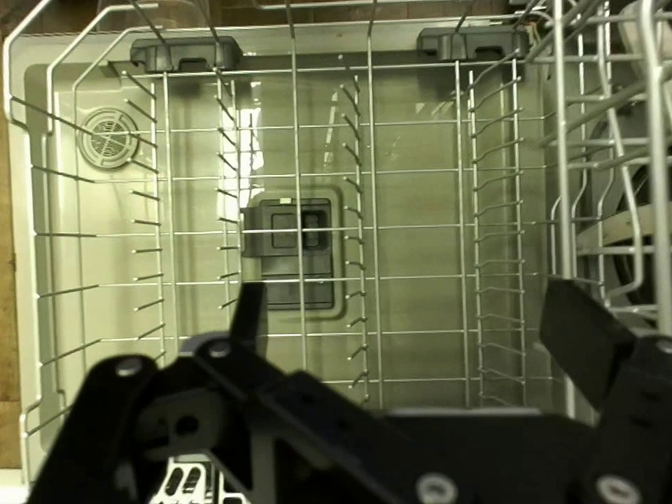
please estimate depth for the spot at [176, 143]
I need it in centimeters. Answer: 66.6cm
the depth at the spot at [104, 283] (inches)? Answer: 26.3in
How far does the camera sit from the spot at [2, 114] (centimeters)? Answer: 85.9cm
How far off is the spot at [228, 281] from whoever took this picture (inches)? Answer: 26.1in
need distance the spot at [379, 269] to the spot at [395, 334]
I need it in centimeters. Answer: 8.8cm
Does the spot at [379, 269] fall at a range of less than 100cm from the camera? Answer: yes
